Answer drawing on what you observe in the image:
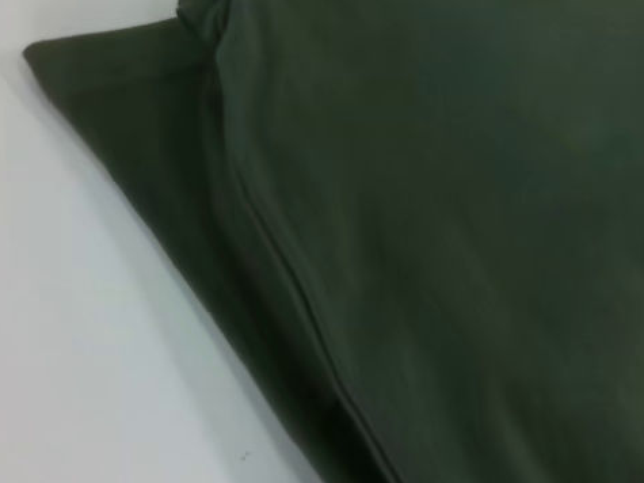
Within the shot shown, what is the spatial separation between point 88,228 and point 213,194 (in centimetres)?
3.6

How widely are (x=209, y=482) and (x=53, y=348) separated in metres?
0.052

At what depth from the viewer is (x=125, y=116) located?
0.250m

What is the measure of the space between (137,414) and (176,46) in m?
0.120

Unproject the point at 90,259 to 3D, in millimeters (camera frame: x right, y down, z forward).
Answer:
(-63, 5, 225)

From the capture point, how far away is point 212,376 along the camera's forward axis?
217 millimetres

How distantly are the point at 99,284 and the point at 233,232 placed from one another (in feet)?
0.129

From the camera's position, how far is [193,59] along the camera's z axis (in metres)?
0.264

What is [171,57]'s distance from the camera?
26.2 cm

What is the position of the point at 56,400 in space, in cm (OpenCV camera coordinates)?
(-6.5, 3.9, 20.3)

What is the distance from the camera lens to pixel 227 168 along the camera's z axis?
9.53 inches

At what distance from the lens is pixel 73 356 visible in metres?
0.210

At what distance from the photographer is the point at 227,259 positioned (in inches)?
9.19

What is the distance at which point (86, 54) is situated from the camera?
0.839ft

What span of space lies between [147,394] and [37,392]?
2.6cm

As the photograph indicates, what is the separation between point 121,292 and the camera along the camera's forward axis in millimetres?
223

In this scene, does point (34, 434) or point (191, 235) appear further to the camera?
point (191, 235)

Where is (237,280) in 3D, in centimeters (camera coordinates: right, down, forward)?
(-2.4, 1.1, 23.1)

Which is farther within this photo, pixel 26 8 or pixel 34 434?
pixel 26 8

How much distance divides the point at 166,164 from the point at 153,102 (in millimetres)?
23

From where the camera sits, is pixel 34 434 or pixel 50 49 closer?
pixel 34 434
